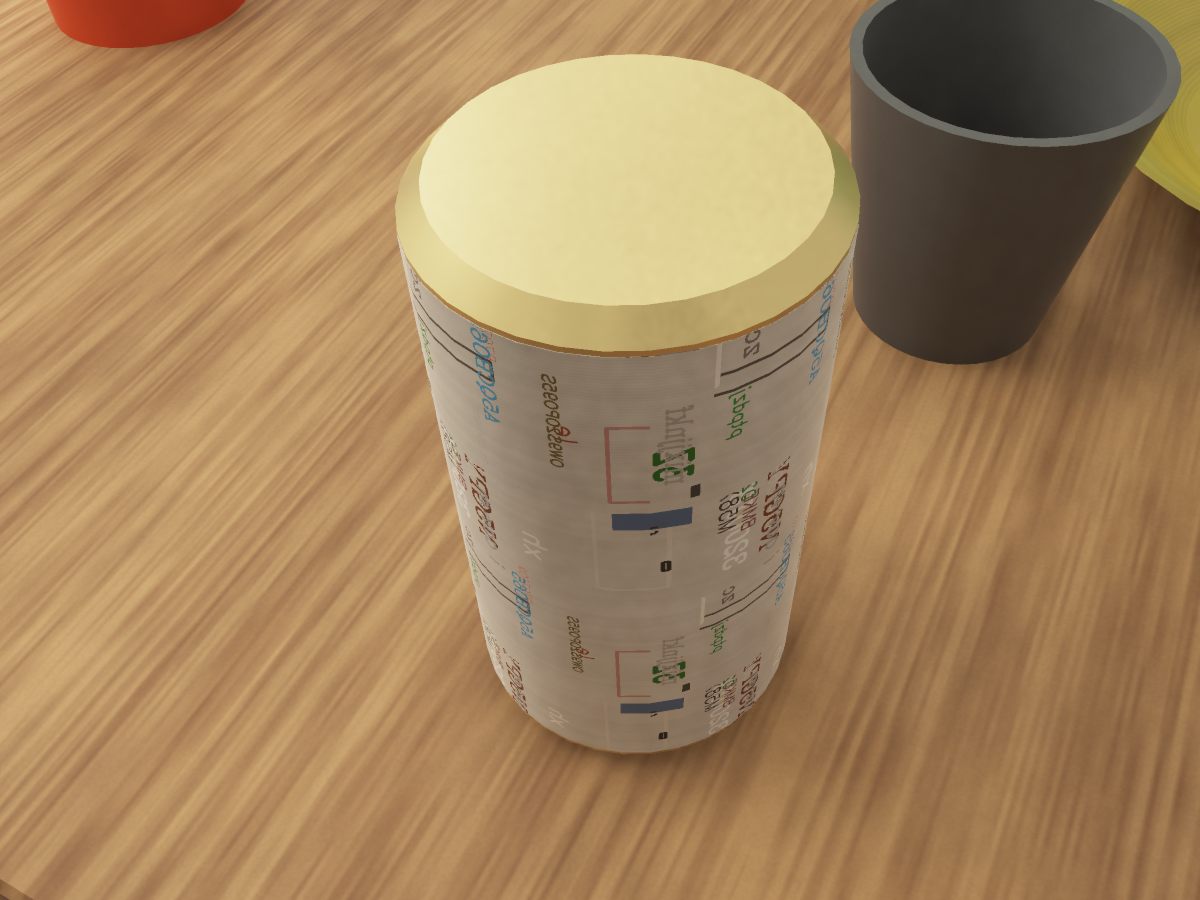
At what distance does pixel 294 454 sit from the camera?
0.286m

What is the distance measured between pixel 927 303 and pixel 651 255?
0.158m

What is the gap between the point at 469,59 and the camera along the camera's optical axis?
405 millimetres

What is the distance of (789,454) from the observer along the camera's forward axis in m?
0.170

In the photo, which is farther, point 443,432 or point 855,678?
point 855,678

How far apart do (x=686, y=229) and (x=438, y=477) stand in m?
0.146

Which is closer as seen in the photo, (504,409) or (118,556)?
(504,409)

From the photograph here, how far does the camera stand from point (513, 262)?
0.475 ft

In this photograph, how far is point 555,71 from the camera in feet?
0.569

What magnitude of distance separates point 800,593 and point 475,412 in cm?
11.9

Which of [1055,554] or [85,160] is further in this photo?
[85,160]

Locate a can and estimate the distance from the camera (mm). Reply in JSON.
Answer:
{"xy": [631, 378], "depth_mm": 143}

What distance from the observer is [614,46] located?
1.337 feet

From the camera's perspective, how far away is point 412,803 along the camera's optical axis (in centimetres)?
22.5

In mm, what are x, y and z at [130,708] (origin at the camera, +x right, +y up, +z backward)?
(-101, -56, -241)

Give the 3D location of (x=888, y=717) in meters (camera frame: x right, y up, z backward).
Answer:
(0.060, -0.056, -0.234)

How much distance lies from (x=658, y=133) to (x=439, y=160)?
0.032 m

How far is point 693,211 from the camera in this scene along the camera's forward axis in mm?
150
